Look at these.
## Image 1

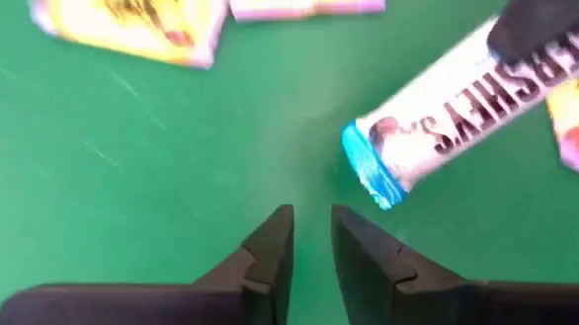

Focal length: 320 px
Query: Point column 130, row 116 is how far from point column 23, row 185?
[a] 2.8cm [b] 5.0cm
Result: b
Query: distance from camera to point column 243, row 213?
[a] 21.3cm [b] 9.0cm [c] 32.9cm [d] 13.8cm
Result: d
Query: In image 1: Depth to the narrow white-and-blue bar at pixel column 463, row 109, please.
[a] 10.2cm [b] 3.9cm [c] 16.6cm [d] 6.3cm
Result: a
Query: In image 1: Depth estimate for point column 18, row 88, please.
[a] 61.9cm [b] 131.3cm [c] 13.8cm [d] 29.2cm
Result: c
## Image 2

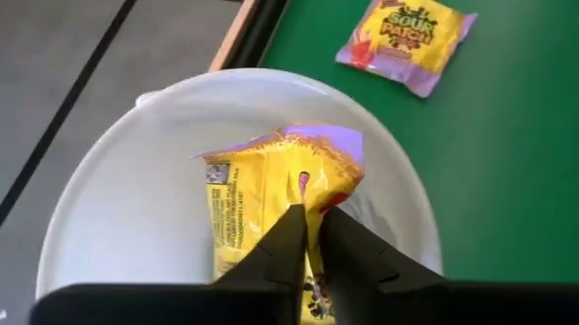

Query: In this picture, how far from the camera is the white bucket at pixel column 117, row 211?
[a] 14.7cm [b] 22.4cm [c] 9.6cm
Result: a
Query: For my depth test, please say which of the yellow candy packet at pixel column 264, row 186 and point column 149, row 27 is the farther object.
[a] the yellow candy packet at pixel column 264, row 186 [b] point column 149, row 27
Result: b
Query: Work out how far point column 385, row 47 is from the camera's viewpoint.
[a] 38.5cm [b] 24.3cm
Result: b
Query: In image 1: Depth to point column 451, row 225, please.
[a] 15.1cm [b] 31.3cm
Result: a
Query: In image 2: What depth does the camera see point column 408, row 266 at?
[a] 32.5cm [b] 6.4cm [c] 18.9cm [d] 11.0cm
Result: b
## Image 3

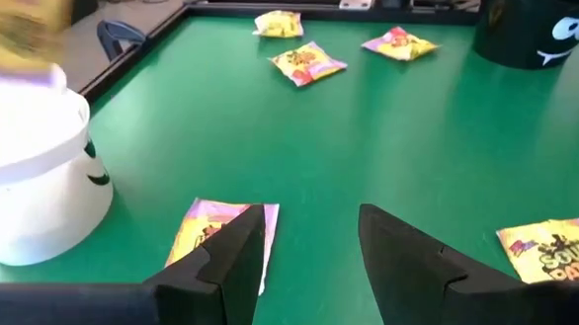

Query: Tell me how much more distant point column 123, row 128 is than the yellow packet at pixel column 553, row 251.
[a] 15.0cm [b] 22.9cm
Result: a
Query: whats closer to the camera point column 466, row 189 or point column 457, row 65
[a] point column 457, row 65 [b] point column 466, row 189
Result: b
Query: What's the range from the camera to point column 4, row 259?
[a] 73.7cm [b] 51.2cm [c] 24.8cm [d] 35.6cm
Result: c
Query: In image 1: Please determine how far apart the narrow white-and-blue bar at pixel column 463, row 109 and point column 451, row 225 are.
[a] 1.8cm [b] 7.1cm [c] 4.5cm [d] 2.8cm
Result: b
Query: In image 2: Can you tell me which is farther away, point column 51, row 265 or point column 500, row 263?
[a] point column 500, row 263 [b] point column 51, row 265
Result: a
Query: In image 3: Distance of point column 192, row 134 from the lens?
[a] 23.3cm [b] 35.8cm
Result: b
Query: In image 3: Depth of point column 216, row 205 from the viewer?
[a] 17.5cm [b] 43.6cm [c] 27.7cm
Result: c
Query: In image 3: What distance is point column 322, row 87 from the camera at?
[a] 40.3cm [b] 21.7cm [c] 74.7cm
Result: a
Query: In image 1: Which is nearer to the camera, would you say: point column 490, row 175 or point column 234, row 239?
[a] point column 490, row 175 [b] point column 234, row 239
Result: b
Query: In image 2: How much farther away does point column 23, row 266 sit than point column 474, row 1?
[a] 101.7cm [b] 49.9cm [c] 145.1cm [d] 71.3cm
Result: a
